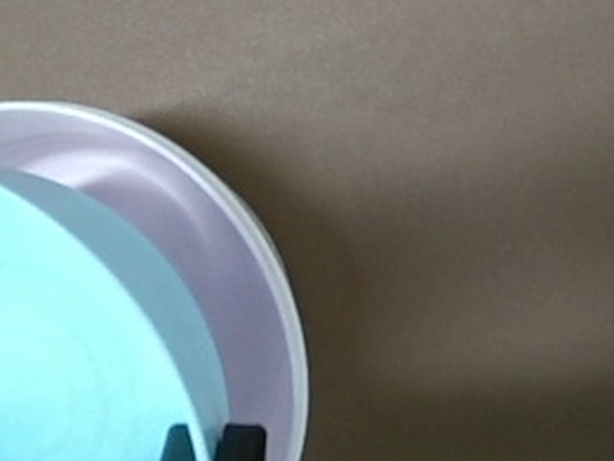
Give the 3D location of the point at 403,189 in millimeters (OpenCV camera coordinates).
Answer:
(24, -11, 230)

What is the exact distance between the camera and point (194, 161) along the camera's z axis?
22.8 centimetres

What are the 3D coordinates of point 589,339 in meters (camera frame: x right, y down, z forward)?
(0.068, 0.026, 0.226)

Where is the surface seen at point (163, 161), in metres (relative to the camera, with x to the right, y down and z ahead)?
(-0.037, -0.018, 0.231)

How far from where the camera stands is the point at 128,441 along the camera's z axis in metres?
0.188

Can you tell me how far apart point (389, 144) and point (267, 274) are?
0.045 metres

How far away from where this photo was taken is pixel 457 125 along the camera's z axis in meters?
0.225

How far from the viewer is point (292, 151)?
23.4 cm

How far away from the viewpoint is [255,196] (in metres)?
0.237

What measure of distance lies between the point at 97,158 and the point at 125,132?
1.4 cm

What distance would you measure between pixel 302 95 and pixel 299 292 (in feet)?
0.167

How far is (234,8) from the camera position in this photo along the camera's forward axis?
232 millimetres

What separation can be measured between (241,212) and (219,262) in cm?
1.5

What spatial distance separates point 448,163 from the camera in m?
0.227

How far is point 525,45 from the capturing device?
8.65 inches

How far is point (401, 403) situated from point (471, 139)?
69 millimetres

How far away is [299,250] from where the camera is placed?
23.7 centimetres

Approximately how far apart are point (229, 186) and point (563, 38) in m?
0.091

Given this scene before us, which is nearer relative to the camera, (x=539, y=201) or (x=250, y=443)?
(x=250, y=443)
